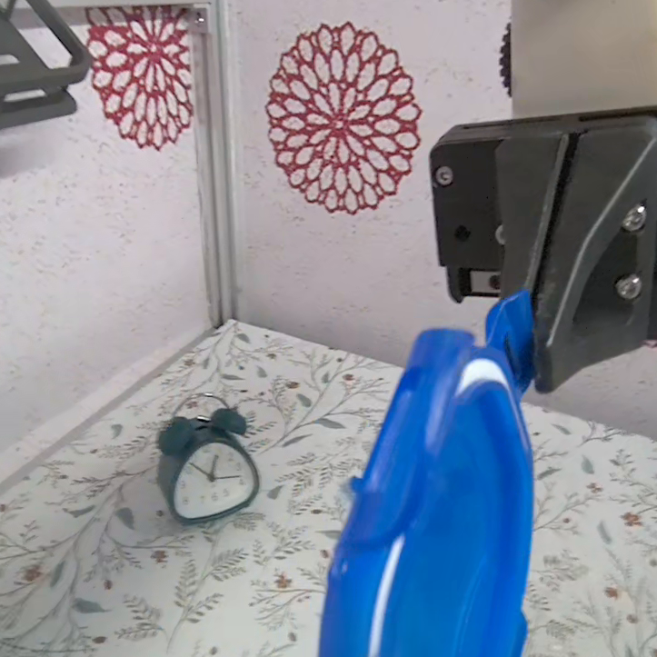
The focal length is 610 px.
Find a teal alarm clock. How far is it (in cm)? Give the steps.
Position in the image: (209, 480)
Edges: (157, 476), (248, 455)
Apparent size = √((248 - 157)² + (476 - 455)²) = 93 px
Physical size ≈ 8.3 cm
Distance = focal length × physical size / apparent size = 610 × 8.3 / 93 = 54.4 cm
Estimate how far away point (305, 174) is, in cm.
79.9
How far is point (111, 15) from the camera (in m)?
0.632
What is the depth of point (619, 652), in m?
0.472
